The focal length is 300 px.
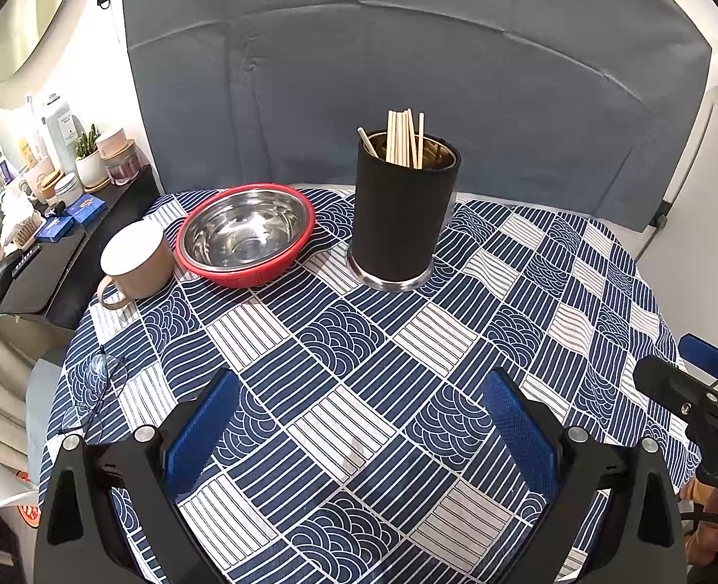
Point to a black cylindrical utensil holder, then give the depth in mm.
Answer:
[400,216], 300 mm

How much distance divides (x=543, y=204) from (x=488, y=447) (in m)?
0.500

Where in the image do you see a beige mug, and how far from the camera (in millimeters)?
(137, 265), 287 millimeters

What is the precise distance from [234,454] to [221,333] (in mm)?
140

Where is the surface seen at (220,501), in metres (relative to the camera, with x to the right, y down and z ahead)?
(-0.125, 0.190, 0.204)

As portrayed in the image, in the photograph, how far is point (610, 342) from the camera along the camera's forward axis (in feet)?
1.101

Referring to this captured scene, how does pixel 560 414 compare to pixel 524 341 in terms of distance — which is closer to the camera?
pixel 560 414

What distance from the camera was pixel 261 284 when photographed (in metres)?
0.368

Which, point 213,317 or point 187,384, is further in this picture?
point 213,317

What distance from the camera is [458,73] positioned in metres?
0.343

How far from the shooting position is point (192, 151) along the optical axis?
435mm

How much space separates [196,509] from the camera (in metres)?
0.195

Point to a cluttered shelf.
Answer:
(41, 201)

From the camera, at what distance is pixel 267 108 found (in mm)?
389

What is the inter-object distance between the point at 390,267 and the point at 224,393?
0.928ft

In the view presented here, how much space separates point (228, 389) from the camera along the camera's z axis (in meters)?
0.099

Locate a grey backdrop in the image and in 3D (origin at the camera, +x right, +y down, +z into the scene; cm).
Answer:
(410,64), at (7.3, -32.3, 33.7)

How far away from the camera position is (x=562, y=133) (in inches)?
15.57

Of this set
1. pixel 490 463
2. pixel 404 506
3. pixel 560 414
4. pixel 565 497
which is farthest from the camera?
pixel 560 414

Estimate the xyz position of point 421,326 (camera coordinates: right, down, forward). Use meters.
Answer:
(0.072, 0.040, 0.343)

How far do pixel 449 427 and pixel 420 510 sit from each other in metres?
0.087
